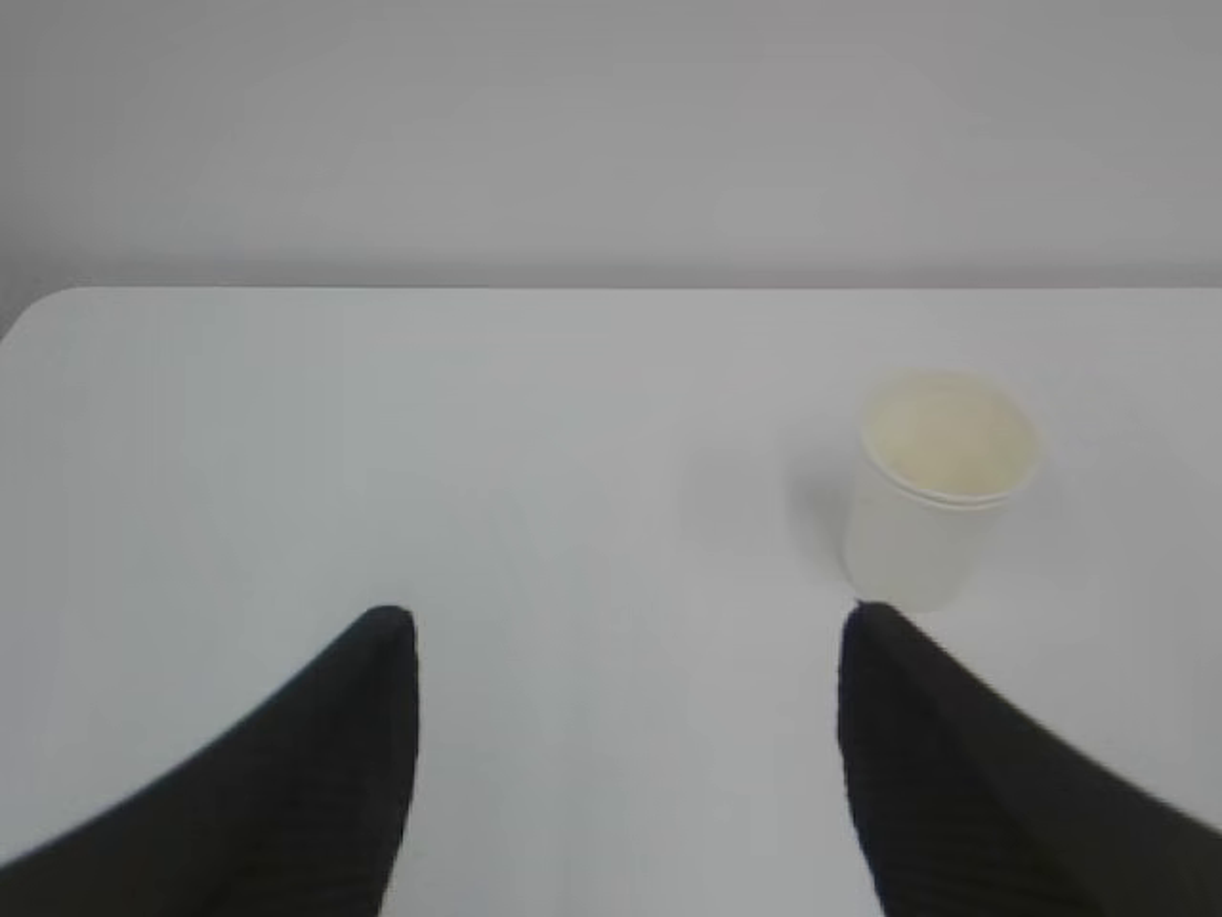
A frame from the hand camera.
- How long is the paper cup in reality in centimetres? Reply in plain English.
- The actual length of the paper cup is close to 10.1 centimeters.
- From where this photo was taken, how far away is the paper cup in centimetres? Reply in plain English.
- The paper cup has a depth from the camera of 39.9 centimeters.
